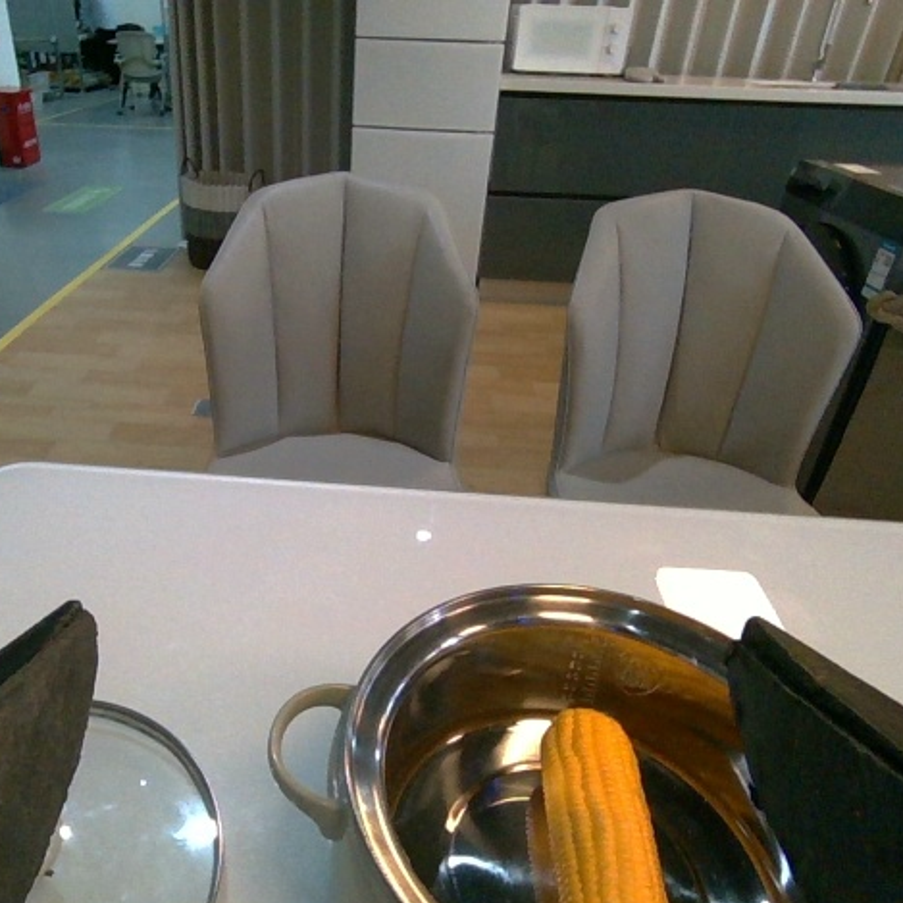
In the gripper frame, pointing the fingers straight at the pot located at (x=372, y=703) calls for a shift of 1 cm to the right and 22 cm down.
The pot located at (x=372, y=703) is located 29 cm from the end effector's fingertips.
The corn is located 28 cm from the end effector's fingertips.
